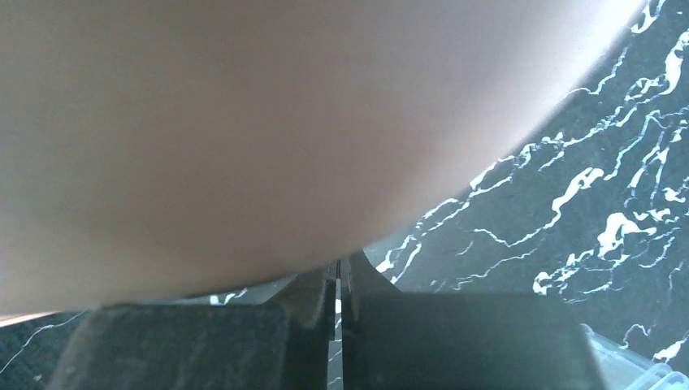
Seen from the camera, pixel [439, 238] lies at a depth of 0.253 metres.
From the viewpoint of this photo, pixel [645, 298] is 0.295 metres away.
Measured in 3D, the distance from pixel [614, 329] to pixel [488, 318] is 0.348 metres.
Relative to the camera, pixel [614, 329] sits at a depth of 0.291 metres.
Pixel [645, 298] lies at a distance from pixel [439, 238] of about 0.199 metres.
From the camera's viewpoint, the closer of pixel [488, 318] and pixel [656, 61] is pixel [488, 318].
